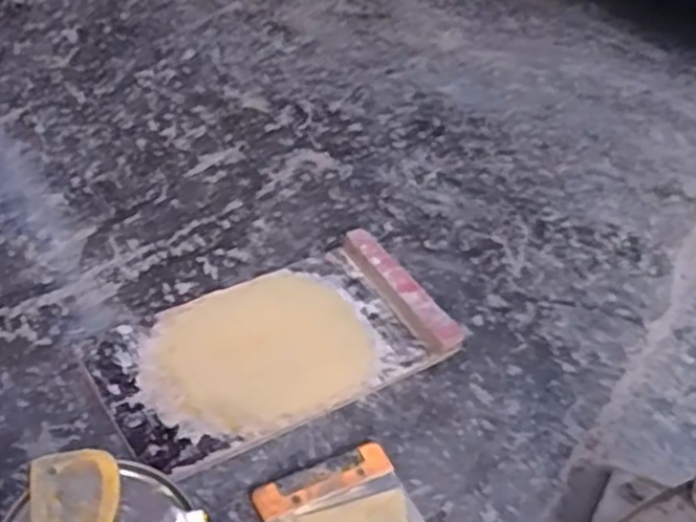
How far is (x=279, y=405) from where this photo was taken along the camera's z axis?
83.7 centimetres

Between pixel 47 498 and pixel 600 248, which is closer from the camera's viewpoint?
pixel 47 498

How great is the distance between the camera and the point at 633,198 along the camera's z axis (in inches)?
48.95

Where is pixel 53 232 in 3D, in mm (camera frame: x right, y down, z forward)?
(-379, -36, 989)

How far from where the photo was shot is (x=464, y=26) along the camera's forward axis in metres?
1.548

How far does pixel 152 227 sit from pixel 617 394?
617 mm

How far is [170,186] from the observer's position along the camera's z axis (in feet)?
3.586

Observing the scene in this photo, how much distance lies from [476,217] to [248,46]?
52.0cm

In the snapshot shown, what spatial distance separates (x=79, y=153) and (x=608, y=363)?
0.765 m

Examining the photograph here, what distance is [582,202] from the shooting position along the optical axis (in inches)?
47.58

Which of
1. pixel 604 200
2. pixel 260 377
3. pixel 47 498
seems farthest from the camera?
pixel 604 200

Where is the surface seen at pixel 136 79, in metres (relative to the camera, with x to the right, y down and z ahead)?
(-0.338, -0.286, 1.262)

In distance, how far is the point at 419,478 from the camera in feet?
2.705

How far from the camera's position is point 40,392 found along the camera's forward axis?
2.666ft

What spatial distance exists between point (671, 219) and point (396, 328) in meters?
0.515

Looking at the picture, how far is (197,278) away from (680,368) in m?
0.611

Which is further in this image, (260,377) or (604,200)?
(604,200)

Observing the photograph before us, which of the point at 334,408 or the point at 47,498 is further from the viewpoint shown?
the point at 334,408

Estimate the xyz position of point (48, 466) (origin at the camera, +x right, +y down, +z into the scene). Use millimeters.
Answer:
(-233, 160, 578)

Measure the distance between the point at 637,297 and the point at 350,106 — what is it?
1.744 feet

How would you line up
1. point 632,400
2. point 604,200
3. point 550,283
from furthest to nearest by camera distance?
point 604,200
point 550,283
point 632,400

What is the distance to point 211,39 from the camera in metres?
1.388

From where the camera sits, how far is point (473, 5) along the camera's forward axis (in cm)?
161.3
